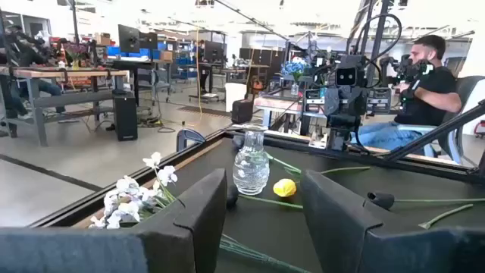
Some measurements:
If the green stem at pixel 245,196 drifted to the right in the image and the dark tulip at pixel 381,198 didn't move, would the two get closer horizontally? Answer: yes
Sliding the dark tulip at pixel 381,198 straight sideways out of the frame, which way is the longer trip, right or left? Answer: left
